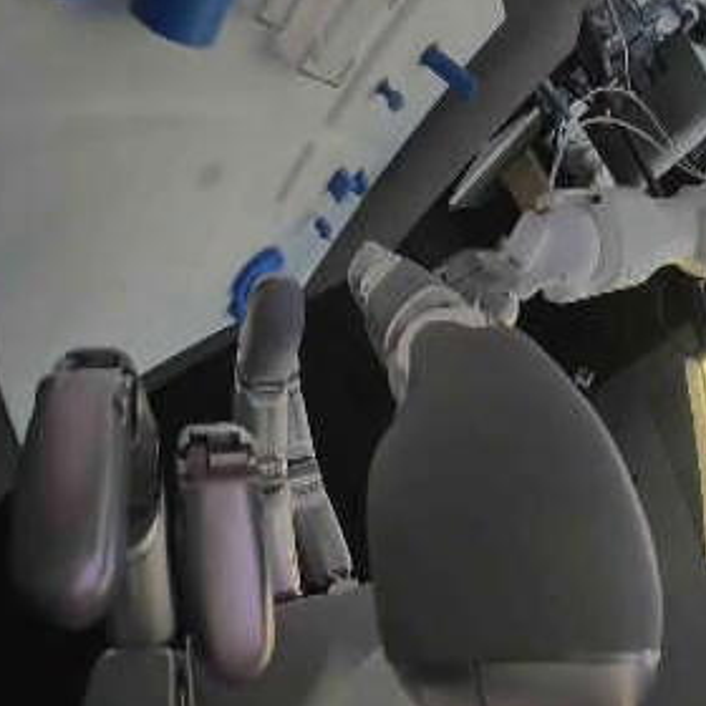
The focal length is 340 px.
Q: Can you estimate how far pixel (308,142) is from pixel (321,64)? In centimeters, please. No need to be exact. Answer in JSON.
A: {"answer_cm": 8}
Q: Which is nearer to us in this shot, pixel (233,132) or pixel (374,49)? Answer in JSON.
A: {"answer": "pixel (233,132)"}
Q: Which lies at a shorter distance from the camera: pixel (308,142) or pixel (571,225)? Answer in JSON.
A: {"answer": "pixel (308,142)"}
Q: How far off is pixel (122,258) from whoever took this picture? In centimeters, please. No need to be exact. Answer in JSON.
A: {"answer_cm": 17}
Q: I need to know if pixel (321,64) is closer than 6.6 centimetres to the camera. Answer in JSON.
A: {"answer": false}
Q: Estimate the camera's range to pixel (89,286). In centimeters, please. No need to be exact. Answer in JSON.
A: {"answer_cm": 16}
